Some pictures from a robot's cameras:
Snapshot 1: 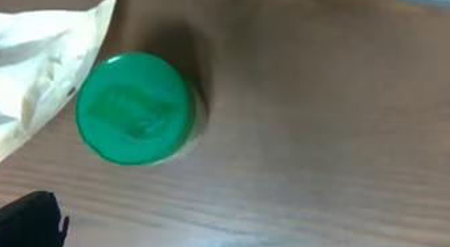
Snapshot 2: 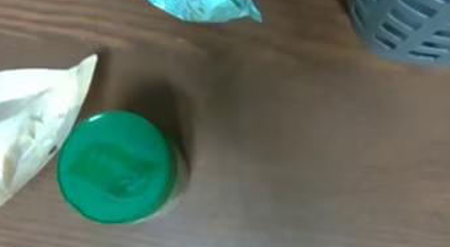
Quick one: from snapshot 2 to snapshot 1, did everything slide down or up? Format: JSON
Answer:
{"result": "up"}
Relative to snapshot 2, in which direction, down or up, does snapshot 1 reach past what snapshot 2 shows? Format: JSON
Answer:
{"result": "down"}
